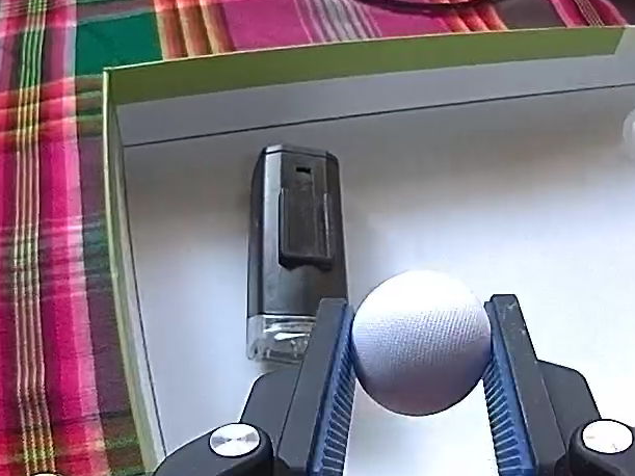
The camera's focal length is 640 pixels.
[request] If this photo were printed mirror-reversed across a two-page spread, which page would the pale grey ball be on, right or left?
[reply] left
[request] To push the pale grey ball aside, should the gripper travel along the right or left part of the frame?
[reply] right
